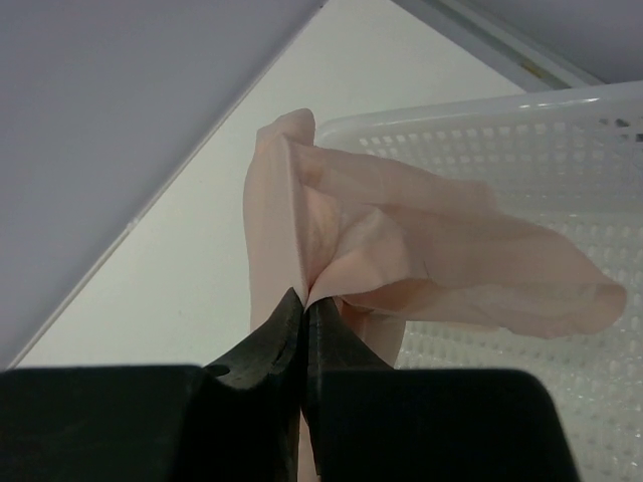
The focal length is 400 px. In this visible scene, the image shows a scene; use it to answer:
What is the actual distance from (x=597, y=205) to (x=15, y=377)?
1.110 feet

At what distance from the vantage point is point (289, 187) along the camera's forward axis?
0.487ft

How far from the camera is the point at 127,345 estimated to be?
55.4 centimetres

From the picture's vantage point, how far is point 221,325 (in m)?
0.466

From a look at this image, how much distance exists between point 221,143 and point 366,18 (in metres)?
0.249

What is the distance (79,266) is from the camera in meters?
0.632

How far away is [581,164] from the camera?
10.18 inches

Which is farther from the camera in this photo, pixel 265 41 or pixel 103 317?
pixel 103 317

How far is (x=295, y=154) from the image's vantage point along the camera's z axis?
158 mm

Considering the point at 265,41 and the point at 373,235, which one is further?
the point at 265,41

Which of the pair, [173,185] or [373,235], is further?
[173,185]

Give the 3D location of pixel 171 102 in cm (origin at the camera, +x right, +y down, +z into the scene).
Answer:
(-19.8, -18.3, 51.3)

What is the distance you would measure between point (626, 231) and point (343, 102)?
0.999 ft

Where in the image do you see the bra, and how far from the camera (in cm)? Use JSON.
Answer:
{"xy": [402, 261], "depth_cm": 14.9}

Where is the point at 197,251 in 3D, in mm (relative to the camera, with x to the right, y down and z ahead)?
(-167, 10, 525)

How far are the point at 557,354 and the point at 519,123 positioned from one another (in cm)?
16.4

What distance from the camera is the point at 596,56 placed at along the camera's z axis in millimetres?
323

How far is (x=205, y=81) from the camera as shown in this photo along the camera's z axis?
51.6 cm
